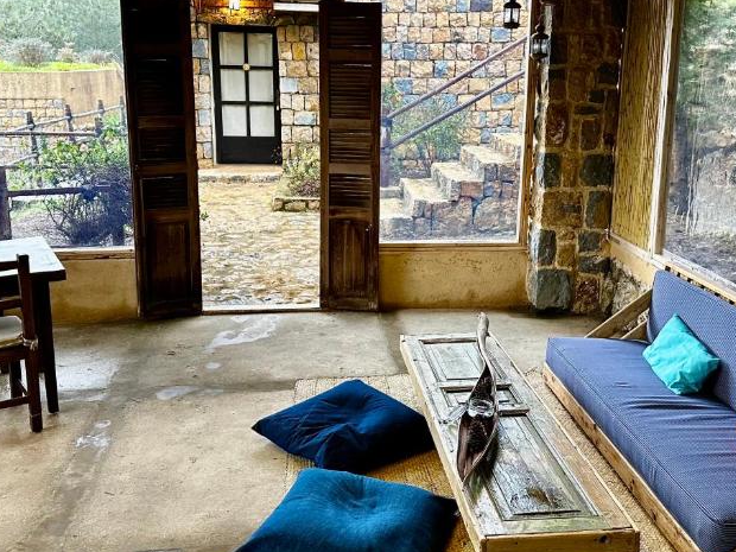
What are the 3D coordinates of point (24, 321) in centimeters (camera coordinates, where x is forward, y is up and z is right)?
(403, -23, -176)

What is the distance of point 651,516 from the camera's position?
3257mm

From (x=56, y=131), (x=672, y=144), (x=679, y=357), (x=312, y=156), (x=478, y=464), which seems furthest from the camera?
(x=312, y=156)

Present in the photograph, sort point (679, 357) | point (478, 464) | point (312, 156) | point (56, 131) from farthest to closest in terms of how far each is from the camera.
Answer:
1. point (312, 156)
2. point (56, 131)
3. point (679, 357)
4. point (478, 464)

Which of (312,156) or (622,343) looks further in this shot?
(312,156)

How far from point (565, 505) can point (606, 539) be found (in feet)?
0.63

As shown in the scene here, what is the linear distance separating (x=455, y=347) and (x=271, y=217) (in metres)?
6.01

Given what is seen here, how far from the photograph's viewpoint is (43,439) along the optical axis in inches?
163

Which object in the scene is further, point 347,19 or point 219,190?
point 219,190

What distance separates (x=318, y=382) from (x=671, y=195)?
254 centimetres

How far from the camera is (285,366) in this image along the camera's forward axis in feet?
16.6

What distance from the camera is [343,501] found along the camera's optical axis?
3196 mm

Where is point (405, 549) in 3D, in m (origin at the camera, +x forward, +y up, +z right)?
(2.92, -1.02, 0.14)

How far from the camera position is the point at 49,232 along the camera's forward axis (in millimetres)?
5932

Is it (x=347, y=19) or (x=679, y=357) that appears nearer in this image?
(x=679, y=357)

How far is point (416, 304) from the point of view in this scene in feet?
20.5

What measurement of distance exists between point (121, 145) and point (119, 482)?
2985 mm

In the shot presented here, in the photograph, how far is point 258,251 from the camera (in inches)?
321

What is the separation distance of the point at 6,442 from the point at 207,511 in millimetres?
1367

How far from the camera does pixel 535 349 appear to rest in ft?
17.4

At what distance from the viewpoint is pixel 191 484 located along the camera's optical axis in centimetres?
367

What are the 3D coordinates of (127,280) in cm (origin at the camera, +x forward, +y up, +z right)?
(600, -3, -184)

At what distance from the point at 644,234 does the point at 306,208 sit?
5794 mm
